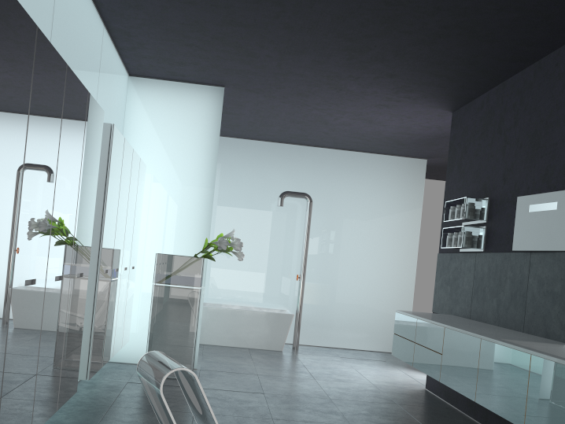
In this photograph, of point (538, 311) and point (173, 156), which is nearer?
point (538, 311)

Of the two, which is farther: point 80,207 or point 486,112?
point 486,112

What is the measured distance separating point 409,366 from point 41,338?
8.44 m

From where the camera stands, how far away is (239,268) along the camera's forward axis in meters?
13.1

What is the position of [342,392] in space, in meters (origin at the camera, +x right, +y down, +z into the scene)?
(0.75, 2.23, 8.53)

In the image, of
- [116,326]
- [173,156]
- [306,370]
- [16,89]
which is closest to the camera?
[16,89]

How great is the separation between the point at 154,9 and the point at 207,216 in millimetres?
3240

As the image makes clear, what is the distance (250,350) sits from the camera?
1162 cm

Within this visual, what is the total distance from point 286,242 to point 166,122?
15.0 feet

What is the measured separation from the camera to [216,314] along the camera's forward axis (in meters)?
11.8

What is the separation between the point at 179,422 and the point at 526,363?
308 centimetres

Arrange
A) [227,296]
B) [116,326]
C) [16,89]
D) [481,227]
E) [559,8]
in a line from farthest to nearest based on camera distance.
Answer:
[227,296], [481,227], [116,326], [559,8], [16,89]

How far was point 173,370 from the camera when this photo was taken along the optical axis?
12.9ft

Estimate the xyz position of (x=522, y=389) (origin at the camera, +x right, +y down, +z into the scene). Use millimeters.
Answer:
(1712, 1265, 4911)

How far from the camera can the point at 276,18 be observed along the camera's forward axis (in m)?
6.64

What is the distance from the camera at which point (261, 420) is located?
21.6 ft

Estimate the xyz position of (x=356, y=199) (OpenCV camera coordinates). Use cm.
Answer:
(140, -23, 1338)

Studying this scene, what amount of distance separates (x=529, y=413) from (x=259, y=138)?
29.6ft

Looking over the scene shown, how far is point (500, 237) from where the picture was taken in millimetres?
7502

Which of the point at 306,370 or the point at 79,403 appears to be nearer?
the point at 79,403

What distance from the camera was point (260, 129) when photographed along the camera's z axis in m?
12.2

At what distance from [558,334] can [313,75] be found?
4.18 metres

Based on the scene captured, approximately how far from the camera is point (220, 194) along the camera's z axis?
1314 centimetres
